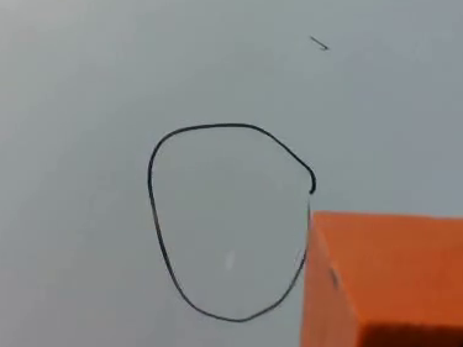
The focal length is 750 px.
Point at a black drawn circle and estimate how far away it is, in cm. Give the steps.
Position in the image: (226, 220)
Opposite edges: (212, 318), (239, 122)
Apparent span = sqrt((239 - 212)**2 + (318 - 122)**2) = 198 px
Physical span ~ 10.8 cm
Distance = focal length * physical span / apparent span = 750 * 10.8 / 198 = 40.9 cm
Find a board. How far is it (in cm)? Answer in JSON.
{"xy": [47, 266], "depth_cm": 38.1}
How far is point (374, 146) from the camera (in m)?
0.416
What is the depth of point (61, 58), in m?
0.415
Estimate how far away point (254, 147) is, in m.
0.408
